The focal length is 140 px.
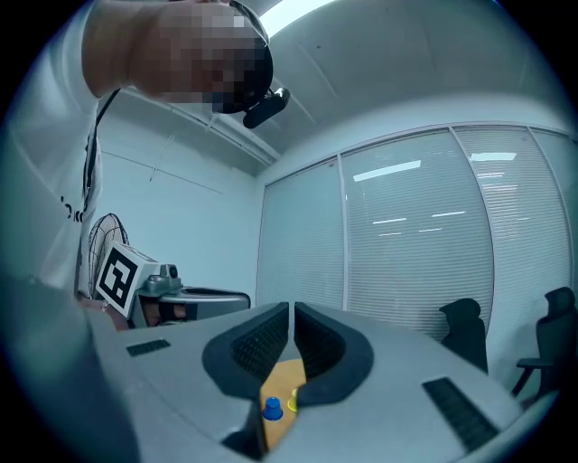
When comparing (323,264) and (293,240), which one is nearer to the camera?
(323,264)

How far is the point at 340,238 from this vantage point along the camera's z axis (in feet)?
3.53

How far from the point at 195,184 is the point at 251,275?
4.341ft

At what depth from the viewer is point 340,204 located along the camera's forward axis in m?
1.13

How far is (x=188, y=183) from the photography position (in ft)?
4.30

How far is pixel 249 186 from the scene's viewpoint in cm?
195.3

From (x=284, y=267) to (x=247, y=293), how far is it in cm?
69.1

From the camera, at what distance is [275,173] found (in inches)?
69.94

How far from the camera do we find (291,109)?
1.69m

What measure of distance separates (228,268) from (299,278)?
0.88 m

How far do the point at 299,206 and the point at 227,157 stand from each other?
1.34 meters

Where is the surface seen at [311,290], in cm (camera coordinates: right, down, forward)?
(18.5, 50.4, 115.2)

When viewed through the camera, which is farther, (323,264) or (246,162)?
(246,162)

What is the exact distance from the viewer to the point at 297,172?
4.953 ft

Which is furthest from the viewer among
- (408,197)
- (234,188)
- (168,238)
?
(234,188)

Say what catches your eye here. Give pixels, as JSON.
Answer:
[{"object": "yellow cup", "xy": [292, 400]}]

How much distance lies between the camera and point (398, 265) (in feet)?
2.51

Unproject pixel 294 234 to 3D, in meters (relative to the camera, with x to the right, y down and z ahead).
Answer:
(0.046, 0.005, 1.384)
